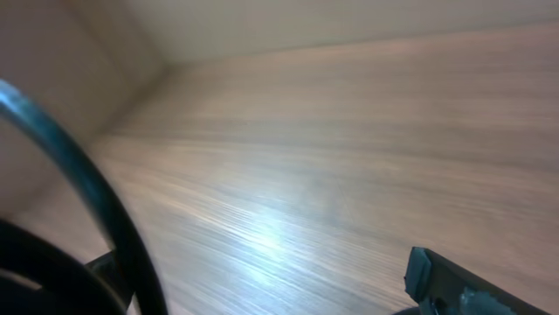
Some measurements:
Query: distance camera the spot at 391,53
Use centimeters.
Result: 43.2 centimeters
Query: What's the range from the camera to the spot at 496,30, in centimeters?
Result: 37.4 centimeters
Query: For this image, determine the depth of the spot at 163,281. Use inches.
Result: 12.8 inches
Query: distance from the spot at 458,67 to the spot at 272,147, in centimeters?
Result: 26.2 centimeters
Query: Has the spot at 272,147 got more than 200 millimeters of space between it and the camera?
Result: yes
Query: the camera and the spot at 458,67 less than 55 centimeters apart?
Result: yes
